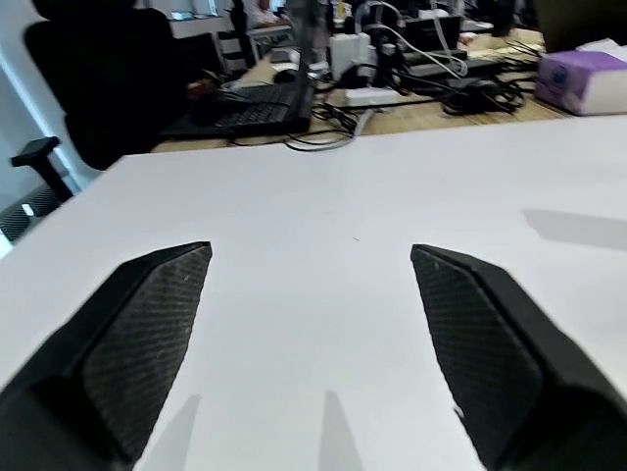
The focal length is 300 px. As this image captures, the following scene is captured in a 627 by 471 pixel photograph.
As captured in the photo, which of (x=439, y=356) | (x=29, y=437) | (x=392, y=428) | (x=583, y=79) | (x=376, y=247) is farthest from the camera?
(x=583, y=79)

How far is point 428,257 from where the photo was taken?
0.087m

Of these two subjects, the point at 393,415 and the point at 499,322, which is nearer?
the point at 499,322

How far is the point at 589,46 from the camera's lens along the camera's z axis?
46.2 centimetres

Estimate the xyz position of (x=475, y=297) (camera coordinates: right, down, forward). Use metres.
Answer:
(0.035, 0.012, 0.064)

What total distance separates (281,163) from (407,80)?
15.16 inches

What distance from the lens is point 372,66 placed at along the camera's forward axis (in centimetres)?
56.3

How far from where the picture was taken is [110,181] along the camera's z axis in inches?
15.75

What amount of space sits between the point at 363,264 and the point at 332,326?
59mm

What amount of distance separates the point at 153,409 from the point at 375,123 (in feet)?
1.623

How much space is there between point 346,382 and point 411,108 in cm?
51.2

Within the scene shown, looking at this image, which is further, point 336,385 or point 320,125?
point 320,125

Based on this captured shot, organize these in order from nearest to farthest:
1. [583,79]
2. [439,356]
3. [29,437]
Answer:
[29,437] → [439,356] → [583,79]

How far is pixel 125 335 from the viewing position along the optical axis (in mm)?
58

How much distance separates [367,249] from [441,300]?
0.153 m

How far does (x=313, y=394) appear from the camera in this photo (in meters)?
0.149

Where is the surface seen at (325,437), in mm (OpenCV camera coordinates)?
(6, 87, 133)

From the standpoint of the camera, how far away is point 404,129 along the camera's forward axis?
0.451 metres

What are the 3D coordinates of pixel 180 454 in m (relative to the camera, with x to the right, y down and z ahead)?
(-0.059, 0.095, 0.134)

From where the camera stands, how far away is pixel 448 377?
0.077m

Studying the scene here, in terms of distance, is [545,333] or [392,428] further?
[392,428]

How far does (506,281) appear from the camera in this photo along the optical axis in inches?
2.54

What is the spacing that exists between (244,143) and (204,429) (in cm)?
41.8
